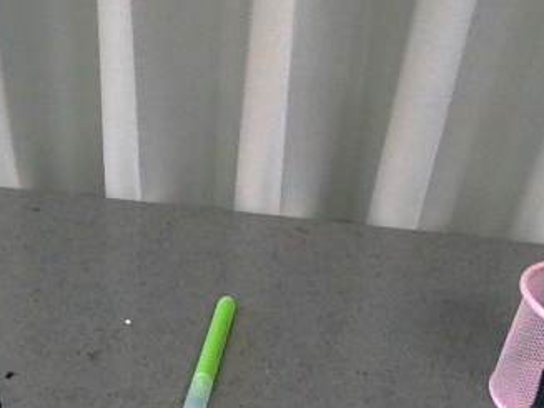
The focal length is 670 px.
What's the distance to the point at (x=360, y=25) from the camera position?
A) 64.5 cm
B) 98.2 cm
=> A
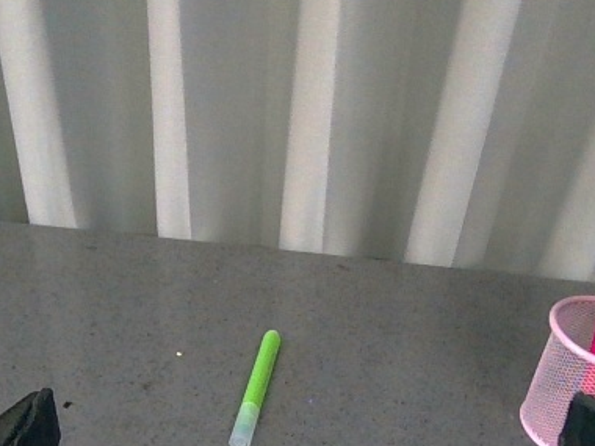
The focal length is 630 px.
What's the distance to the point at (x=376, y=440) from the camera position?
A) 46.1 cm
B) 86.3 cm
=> A
